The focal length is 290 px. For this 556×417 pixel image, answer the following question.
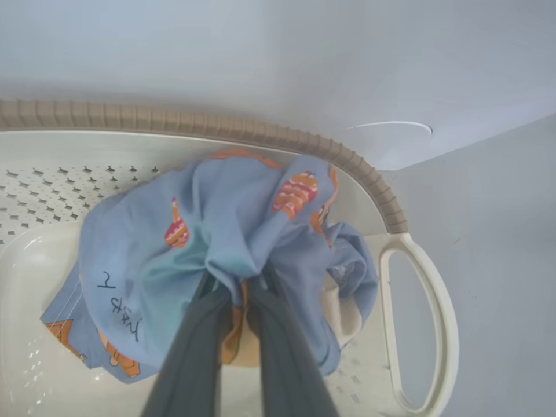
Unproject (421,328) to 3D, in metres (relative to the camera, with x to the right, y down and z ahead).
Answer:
(0.176, 0.149, 0.374)

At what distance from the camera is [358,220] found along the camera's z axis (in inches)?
7.34

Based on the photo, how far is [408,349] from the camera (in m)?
0.36

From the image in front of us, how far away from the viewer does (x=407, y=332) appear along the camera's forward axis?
14.35 inches

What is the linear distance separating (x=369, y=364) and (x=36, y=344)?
0.25m

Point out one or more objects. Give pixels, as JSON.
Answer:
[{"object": "clothes", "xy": [225, 226]}]

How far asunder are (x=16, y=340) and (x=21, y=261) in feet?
0.20

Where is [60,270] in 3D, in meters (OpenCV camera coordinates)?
(-0.178, 0.051, 0.218)

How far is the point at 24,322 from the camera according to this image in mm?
204

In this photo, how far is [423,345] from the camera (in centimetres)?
37.0

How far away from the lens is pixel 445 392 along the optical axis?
0.15 m

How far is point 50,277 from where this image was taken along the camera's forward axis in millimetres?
214

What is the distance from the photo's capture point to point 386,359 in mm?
176

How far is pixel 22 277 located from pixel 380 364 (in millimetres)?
267
